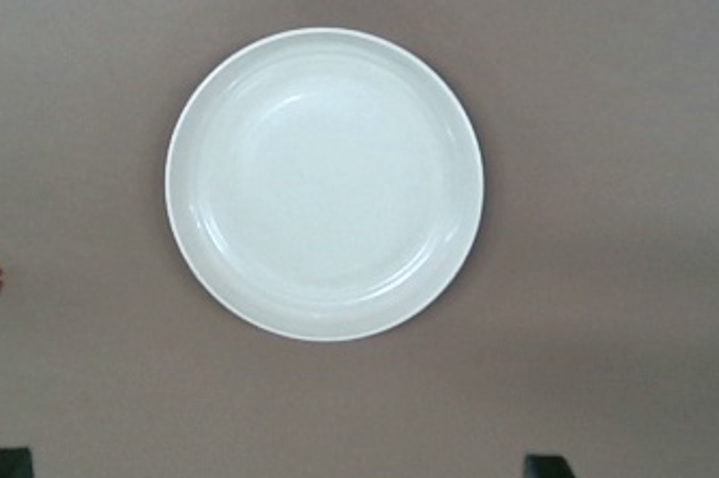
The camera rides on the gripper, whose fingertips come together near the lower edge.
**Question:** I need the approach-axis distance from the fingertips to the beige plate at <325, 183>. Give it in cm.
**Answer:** around 37.7cm

